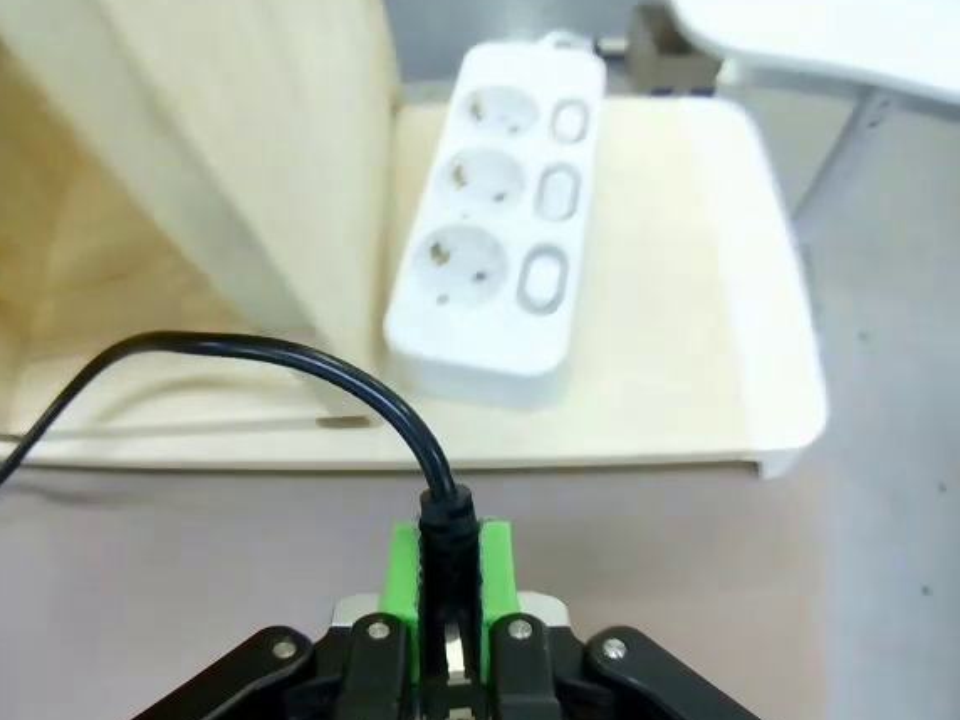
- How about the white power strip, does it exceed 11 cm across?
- Nope
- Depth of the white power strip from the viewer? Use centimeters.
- Its depth is about 22.1 cm.
